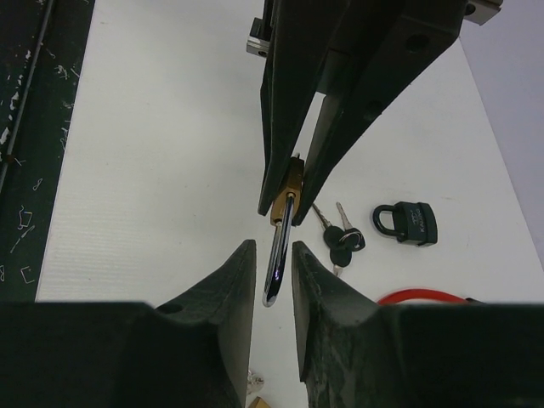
How wide is the black padlock, so I know how far to open the claw? Use cm. Use a full sentence. Answer: To fit around the black padlock, the fingers should spread 5.3 cm.
How far off is the black padlock at <414, 221> from the key at <354, 240>? Use cm. Use a full sentence. Answer: The 3D distance between the key at <354, 240> and the black padlock at <414, 221> comes to 9.4 cm.
distance from camera to the key at <354, 240>? Use cm. Use a full sentence. Answer: The camera sees the key at <354, 240> at a depth of 38.5 cm.
